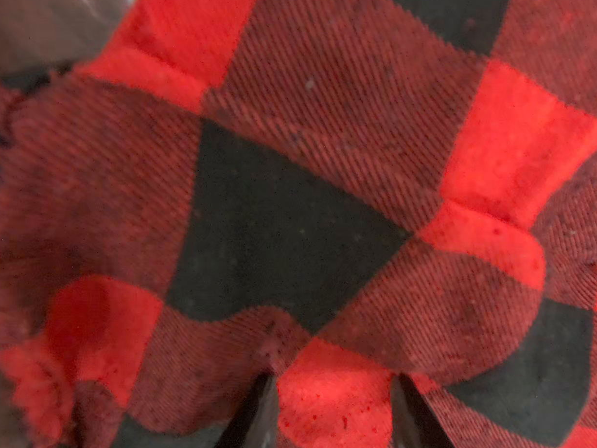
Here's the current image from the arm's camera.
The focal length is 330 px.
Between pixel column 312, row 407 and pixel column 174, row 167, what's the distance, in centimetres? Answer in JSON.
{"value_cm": 8}

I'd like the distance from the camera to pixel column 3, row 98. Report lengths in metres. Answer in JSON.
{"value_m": 0.07}

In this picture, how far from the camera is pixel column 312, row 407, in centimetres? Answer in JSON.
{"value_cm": 10}

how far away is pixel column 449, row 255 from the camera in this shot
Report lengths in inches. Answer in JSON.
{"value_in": 3}

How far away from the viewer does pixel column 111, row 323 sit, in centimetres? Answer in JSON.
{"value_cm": 9}

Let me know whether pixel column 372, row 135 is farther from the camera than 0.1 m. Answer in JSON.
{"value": false}

